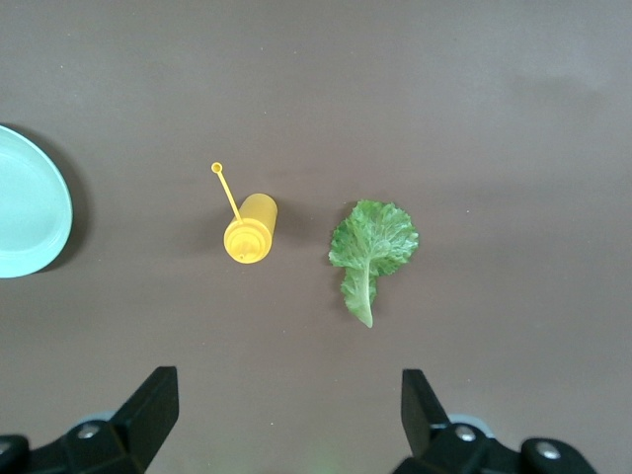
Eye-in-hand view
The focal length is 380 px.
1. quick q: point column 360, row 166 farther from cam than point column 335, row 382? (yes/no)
no
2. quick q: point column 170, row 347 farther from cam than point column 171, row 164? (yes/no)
yes
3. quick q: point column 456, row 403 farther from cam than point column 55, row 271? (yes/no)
yes
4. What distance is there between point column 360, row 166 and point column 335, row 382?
33.7 centimeters
